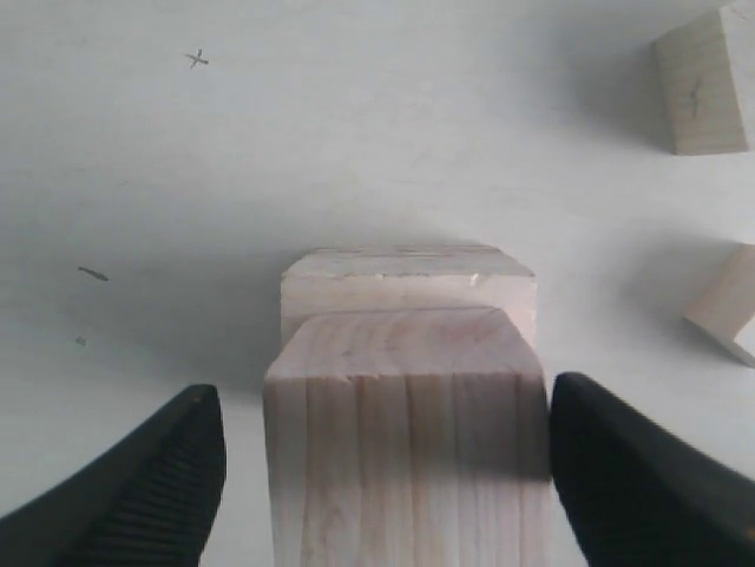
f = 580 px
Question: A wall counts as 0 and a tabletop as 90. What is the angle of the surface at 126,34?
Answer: around 90 degrees

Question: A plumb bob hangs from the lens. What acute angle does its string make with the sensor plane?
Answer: around 79 degrees

